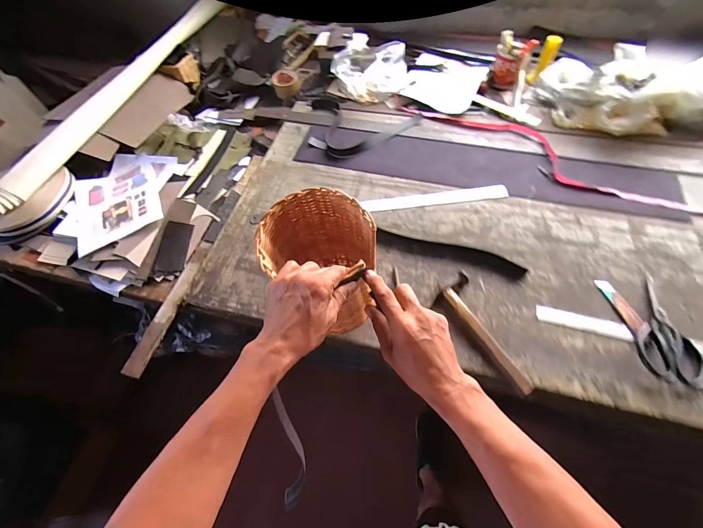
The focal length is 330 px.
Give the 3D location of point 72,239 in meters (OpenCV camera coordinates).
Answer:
(-0.741, -0.064, 0.882)

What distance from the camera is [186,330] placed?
3.663 ft

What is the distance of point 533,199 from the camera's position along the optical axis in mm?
816

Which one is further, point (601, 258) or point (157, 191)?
point (157, 191)

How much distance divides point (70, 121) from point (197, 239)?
60.0 cm

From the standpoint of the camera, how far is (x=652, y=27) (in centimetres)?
117.4

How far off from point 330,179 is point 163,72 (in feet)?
2.674

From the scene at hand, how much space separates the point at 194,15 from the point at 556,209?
1470mm

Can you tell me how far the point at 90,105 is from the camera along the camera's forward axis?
3.415ft

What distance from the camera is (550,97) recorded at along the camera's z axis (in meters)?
1.005

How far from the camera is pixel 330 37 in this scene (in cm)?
112.1

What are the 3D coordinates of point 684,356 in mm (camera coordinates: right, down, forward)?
(589, 164, 588)

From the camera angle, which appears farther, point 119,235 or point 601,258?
point 119,235

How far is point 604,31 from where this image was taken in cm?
112.2

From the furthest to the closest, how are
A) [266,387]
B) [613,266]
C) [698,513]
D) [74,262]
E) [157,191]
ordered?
1. [698,513]
2. [157,191]
3. [74,262]
4. [613,266]
5. [266,387]

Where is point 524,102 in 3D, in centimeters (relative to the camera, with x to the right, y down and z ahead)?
(53.6, -50.0, 102.8)

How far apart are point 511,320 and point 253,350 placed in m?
0.520

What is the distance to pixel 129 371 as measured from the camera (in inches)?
25.99

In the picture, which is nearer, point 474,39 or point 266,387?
point 266,387

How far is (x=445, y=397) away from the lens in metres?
0.339

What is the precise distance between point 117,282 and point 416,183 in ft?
2.557

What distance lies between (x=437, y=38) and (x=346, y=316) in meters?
1.097

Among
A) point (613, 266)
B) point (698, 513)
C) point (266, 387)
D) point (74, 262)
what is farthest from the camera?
point (698, 513)
